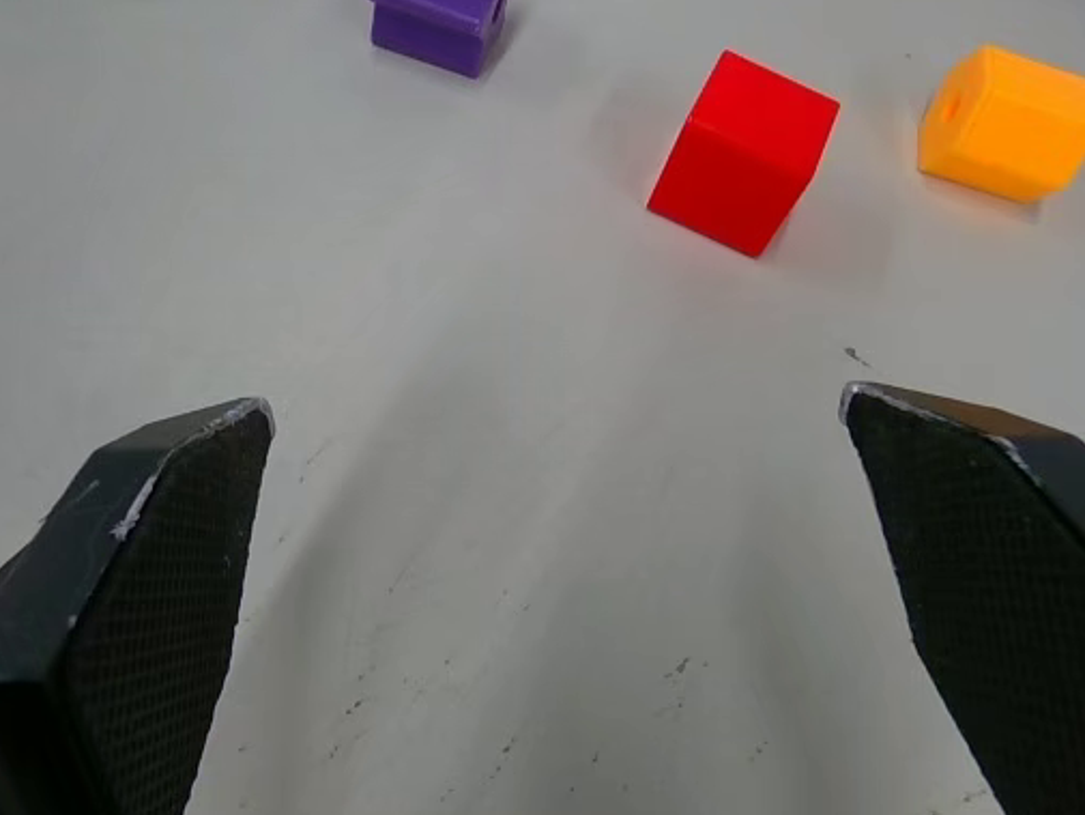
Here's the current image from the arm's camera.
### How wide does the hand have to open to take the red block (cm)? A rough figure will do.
Approx. 3 cm

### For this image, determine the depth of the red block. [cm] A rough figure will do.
Approx. 18 cm

